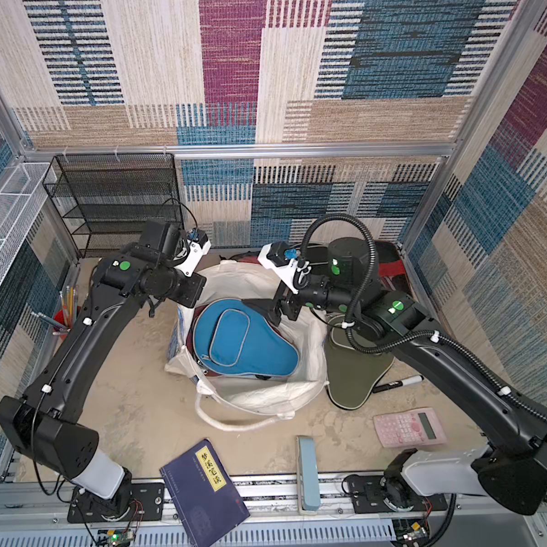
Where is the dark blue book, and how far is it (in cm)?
(199, 486), 76.3 cm
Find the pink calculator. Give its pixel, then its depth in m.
(413, 427), 0.830 m
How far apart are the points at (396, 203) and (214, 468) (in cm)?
96.6
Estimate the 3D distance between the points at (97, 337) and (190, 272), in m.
0.242
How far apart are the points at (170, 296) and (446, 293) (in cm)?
88.0
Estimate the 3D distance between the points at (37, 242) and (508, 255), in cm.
125.5
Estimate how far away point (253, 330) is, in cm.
89.2
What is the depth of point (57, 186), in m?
0.937
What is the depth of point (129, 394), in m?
0.911
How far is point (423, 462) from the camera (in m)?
0.611
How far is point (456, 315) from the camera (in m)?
1.013
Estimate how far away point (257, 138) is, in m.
0.952
